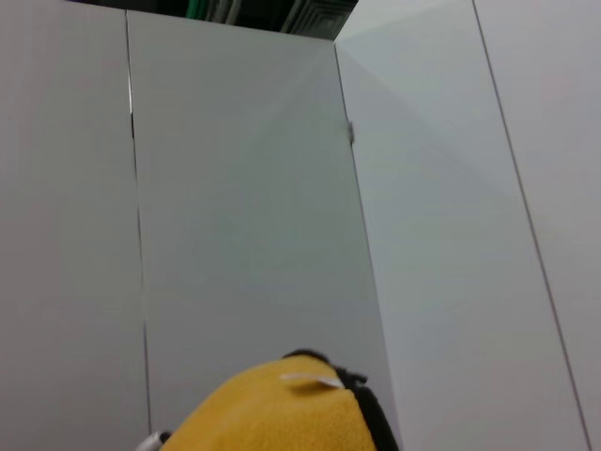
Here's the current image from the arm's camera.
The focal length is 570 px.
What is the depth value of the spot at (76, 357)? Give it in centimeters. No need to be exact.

77 centimeters

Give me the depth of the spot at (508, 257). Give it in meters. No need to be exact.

0.69 meters

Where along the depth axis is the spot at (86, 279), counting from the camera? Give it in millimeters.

805 millimeters

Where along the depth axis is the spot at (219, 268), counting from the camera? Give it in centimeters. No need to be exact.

89 centimeters

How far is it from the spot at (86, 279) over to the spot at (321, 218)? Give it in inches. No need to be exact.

15 inches

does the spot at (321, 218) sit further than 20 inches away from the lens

yep

